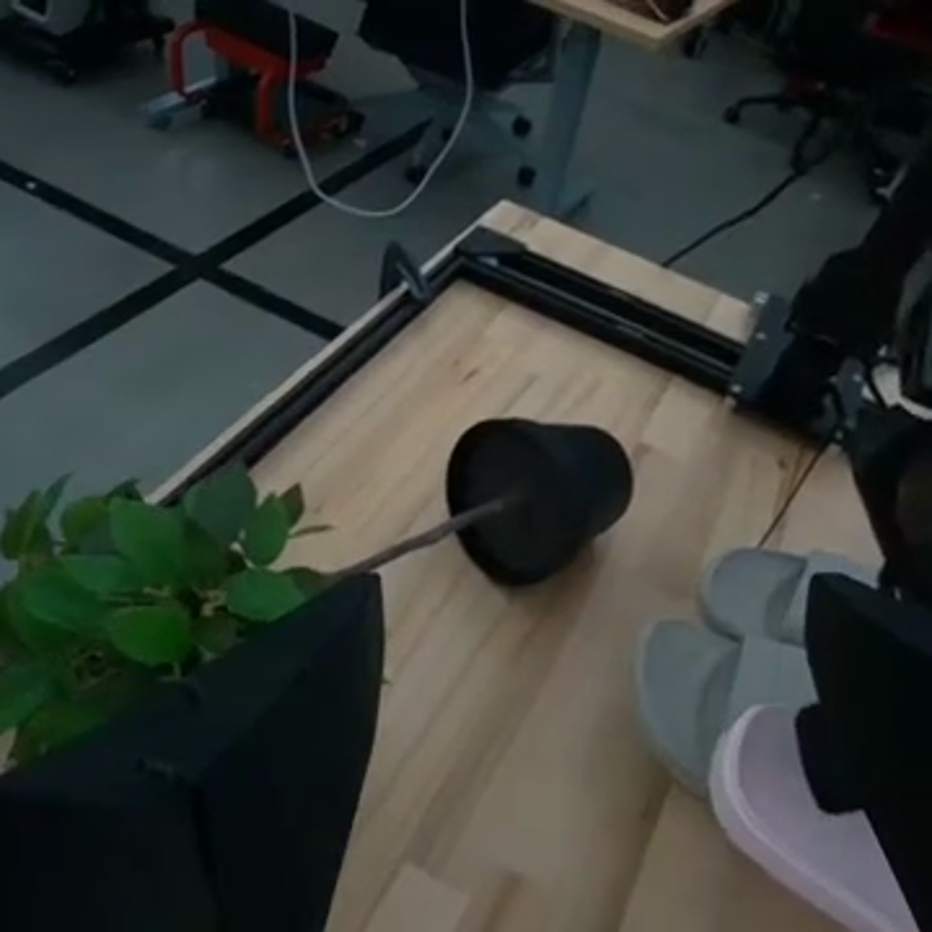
The TCP reaches the pink slide after a tool-frame translation of 105 mm to the right, 217 mm down and 230 mm forward.
